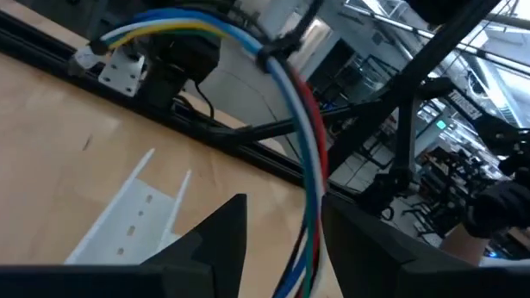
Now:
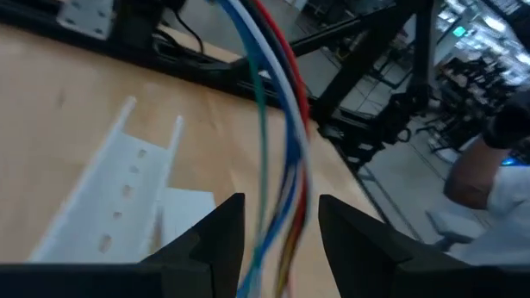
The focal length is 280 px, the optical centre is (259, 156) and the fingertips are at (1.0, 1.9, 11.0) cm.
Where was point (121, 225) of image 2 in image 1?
[123, 259]
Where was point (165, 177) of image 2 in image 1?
[171, 223]
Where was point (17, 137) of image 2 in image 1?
[46, 172]
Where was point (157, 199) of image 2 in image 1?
[161, 240]
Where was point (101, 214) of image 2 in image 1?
[107, 249]
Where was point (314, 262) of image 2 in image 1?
out of view
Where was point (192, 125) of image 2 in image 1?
[196, 179]
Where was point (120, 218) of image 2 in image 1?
[122, 254]
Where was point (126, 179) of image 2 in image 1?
[135, 221]
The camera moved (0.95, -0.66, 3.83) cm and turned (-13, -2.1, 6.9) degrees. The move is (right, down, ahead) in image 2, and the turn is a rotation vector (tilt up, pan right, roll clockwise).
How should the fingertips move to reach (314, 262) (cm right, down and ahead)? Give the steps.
In image 1: out of view, so can't triangulate
Depth by eye ≈ 29.0 cm
Right of the camera = (x - centre x) * depth / focal length = (314 - 259) * 29.0 / 280 = 5.7 cm
Down from the camera = (y - centre y) * depth / focal length = (262 - 156) * 29.0 / 280 = 11.0 cm
From the fingertips = (right, down, depth) - fingertips = (5.7, 11.0, 29.0) - (1.0, 1.9, 11.0) = (4.7, 9.1, 18.0) cm
Is that point where the fingertips would close? no
